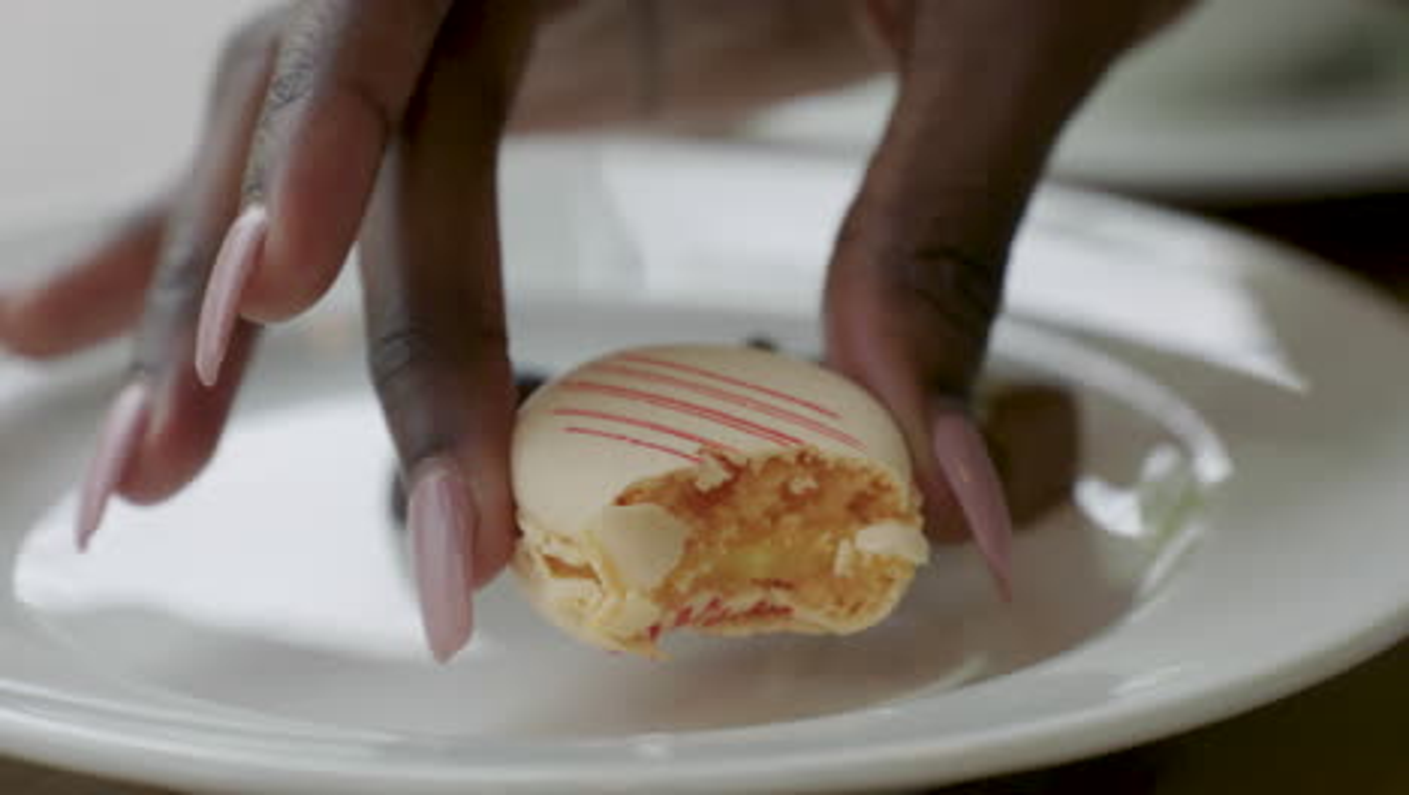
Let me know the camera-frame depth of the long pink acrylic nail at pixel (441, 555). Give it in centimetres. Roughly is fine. Approximately 37 centimetres.
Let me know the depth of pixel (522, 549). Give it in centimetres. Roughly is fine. Approximately 38 centimetres.
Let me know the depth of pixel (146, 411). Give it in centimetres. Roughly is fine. Approximately 43 centimetres.
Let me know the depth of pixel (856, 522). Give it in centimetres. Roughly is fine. Approximately 38 centimetres.
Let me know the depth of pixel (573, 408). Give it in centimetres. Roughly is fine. Approximately 38 centimetres.
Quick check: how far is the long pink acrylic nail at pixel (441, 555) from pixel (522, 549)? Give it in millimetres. Approximately 12 millimetres.
